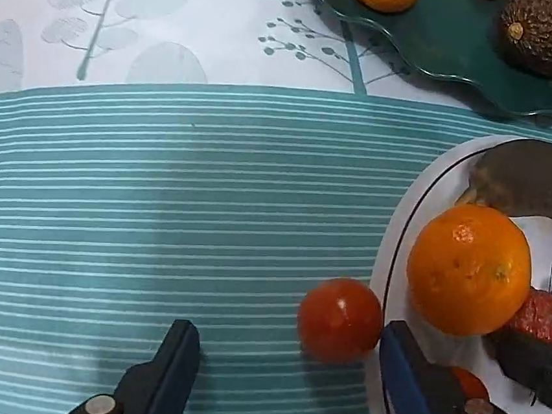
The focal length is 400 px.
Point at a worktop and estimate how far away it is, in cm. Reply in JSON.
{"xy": [28, 212], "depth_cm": 13.2}
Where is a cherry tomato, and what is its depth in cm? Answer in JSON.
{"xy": [339, 320], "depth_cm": 11.1}
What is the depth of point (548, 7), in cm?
15.3
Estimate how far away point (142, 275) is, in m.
0.13
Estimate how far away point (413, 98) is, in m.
0.18
